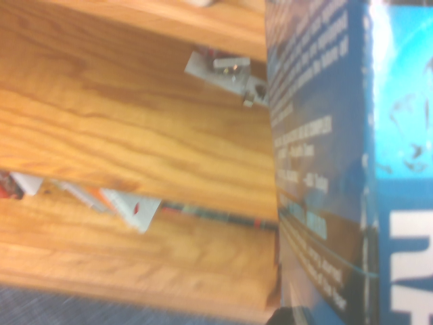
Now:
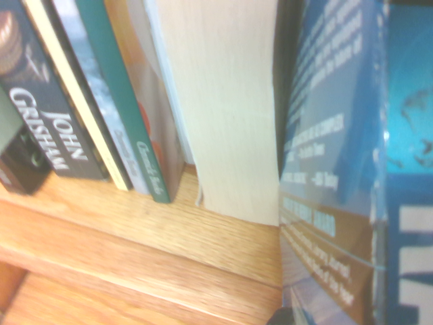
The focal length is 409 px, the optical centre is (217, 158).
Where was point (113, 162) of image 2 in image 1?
out of view
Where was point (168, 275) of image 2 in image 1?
out of view
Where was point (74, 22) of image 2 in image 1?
out of view
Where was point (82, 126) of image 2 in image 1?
out of view
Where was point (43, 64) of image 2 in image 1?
out of view
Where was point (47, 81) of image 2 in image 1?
out of view
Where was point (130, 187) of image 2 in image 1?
out of view
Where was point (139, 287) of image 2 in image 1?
out of view
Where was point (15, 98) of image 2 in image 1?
out of view
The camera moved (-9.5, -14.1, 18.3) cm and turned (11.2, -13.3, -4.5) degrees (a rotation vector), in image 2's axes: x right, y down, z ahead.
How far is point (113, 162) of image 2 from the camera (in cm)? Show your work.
In image 1: out of view, so can't triangulate
Depth by eye ≈ 14.4 cm
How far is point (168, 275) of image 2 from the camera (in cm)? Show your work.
In image 1: out of view, so can't triangulate
Depth by eye ≈ 14.8 cm
